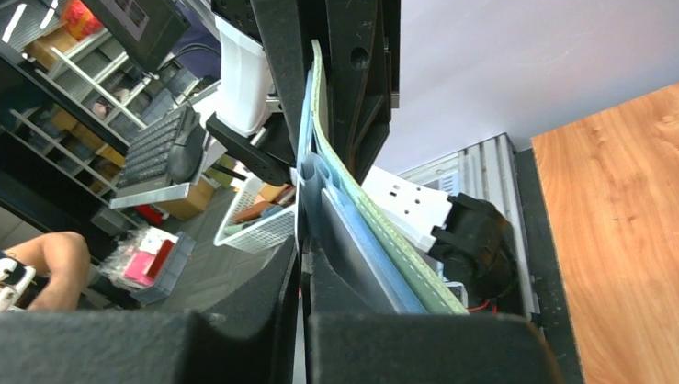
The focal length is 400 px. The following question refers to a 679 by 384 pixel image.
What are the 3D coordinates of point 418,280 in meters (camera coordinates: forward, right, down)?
(0.106, 0.021, 0.023)

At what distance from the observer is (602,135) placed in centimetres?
59.6

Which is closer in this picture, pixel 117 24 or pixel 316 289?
pixel 316 289

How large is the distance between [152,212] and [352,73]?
4.765 m

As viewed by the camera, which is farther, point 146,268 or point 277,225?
point 146,268

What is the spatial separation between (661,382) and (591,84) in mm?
441

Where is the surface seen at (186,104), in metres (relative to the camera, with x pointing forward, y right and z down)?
(0.658, -0.259, -0.149)

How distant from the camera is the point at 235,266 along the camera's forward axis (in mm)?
2804

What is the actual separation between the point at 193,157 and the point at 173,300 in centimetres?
293.0

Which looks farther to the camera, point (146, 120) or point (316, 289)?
point (146, 120)

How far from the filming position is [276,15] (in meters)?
0.169

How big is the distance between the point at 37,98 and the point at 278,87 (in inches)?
195.33

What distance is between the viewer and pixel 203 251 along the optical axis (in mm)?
3399

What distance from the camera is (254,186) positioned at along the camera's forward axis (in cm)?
109.6

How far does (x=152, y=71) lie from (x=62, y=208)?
4.226m

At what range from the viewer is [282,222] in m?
0.871

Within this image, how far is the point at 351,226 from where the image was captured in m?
0.118

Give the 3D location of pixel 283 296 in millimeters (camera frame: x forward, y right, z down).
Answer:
(89, -13, 24)

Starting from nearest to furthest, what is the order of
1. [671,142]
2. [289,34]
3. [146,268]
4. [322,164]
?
[322,164], [289,34], [671,142], [146,268]

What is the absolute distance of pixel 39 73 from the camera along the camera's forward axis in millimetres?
3641

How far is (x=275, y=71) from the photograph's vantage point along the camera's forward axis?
180 mm

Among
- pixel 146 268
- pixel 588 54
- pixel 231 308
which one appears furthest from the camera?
pixel 146 268

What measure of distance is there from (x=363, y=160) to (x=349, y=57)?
63 millimetres
